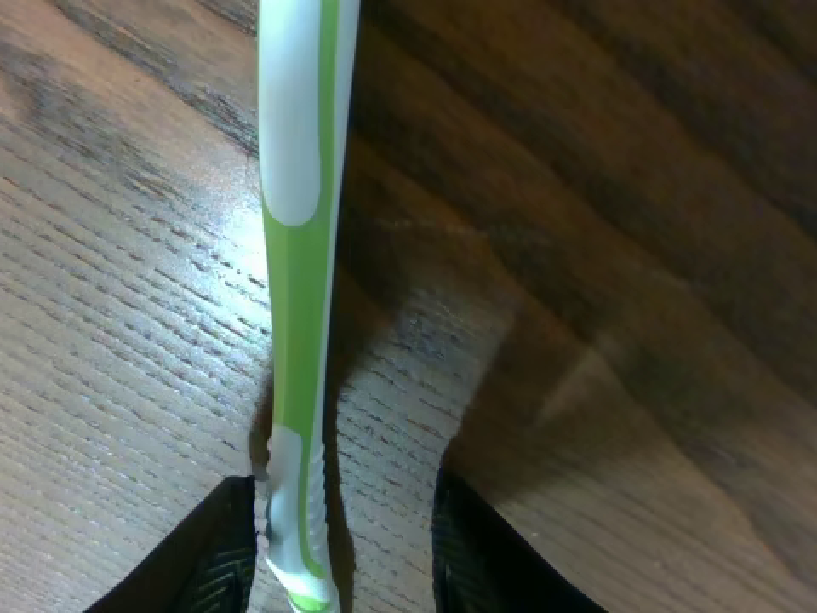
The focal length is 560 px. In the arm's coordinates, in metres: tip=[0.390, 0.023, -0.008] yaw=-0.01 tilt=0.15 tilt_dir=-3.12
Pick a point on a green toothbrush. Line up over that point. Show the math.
Green toothbrush: at (295, 256)
Going straight down, the gripper lands at: (327, 496)
Offset right in the picture: about -0.004 m
Offset up in the picture: about 0.046 m
Picture right, in the arm's axes = (cos(yaw), sin(yaw)) = (cos(-0.01), sin(-0.01)) = (1.000, -0.010)
Picture up, in the arm's axes = (-sin(yaw), cos(yaw)) = (0.010, 1.000)
Move = offset right * picture right + offset up * picture up = -0.004 * (1.000, -0.010) + 0.046 * (0.010, 1.000) = (-0.004, 0.046) m
Target = tip + move = (0.390, 0.023) + (-0.004, 0.046) = (0.386, 0.069) m
Length of the move = sqrt((-0.004)^2 + 0.046^2) = 0.046 m
Already lined up (within 0.02 m)? 0.046 >= 0.02, so no
